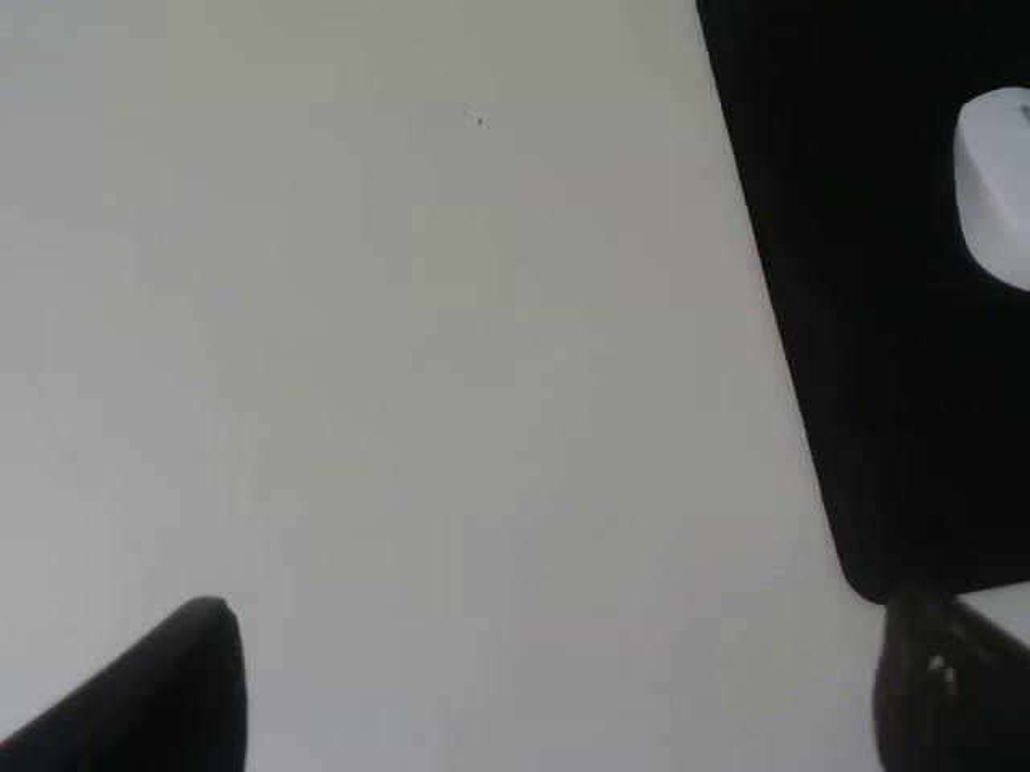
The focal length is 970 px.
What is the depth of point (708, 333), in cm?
41.8
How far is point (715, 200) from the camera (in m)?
0.437
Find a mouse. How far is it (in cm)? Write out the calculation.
Pixel: (998, 177)
Opposite edges: (991, 90), (991, 275)
Size in pixels = 275 - 90 = 185 px
Actual size: about 8.4 cm
Distance = focal length * actual size / size in pixels = 970 * 8.4 / 185 = 44.0 cm
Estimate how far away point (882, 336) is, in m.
0.410
